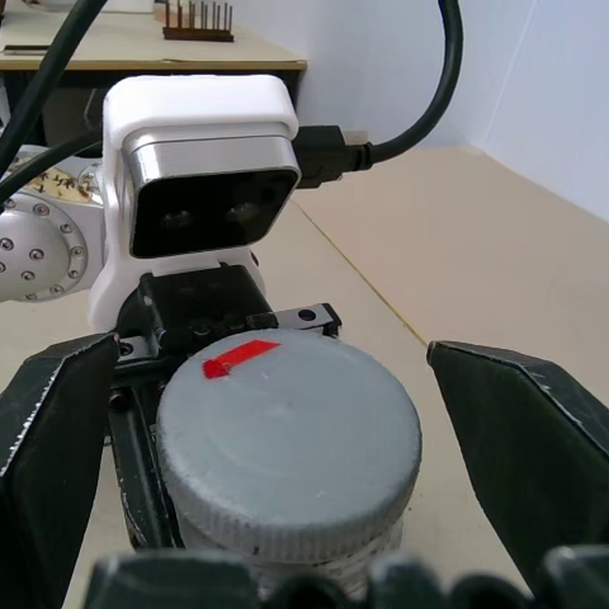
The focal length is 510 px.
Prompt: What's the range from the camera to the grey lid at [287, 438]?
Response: 8.8cm

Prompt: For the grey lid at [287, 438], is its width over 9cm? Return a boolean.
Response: false

